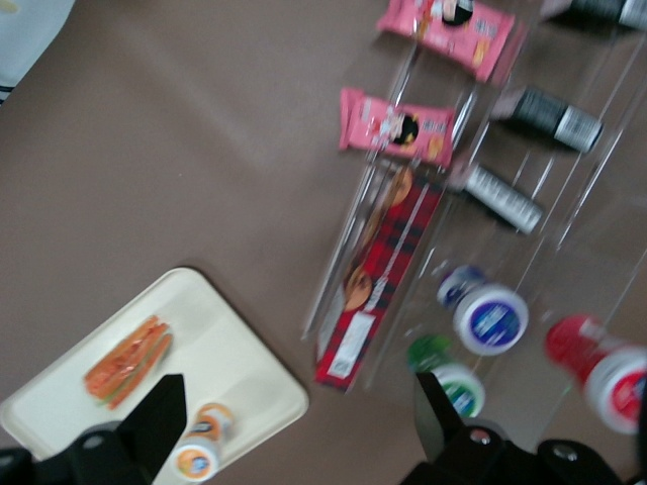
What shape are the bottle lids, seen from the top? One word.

Round

What's the 3D distance the tray at pixel (217, 333) to the point at (478, 105)? (Unit: cm) A rough figure will do. Write numbers in words.

forty-three centimetres

camera distance: the point at (438, 442) less than the tray at pixel (217, 333)? Return a boolean.

true

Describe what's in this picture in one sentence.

Black gripper parts at the bottom edge frame a brown surface with a white tray holding a sandwich and a small orange-labelled bottle, next to a clear divided organizer holding packaged snacks and small bottles.

